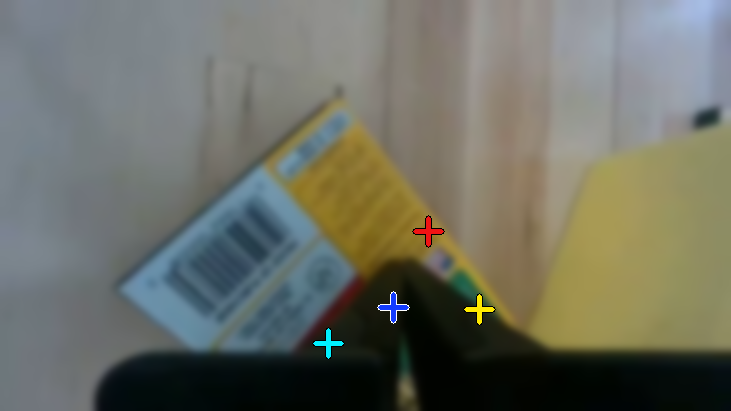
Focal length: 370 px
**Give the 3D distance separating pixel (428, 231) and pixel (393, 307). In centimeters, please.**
3.3

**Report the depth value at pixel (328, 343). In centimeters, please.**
6.0

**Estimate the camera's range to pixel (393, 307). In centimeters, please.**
7.5

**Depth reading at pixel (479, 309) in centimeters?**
7.3

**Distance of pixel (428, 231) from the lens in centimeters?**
10.2

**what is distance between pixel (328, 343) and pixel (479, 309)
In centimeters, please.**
3.1

